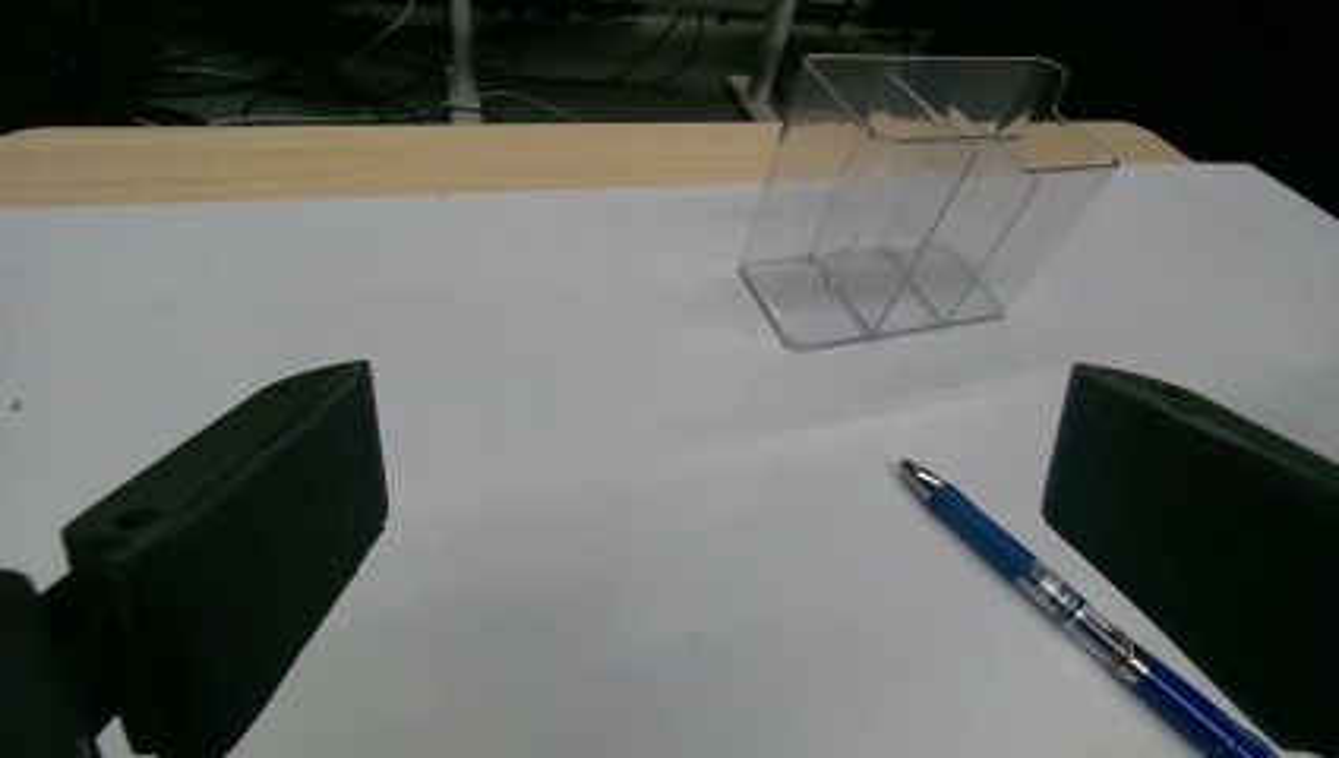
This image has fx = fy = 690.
The estimated width of the organizer is 135 mm.
The organizer at (923, 206) lies at a distance from the pen at (1075, 614) of about 150 mm.
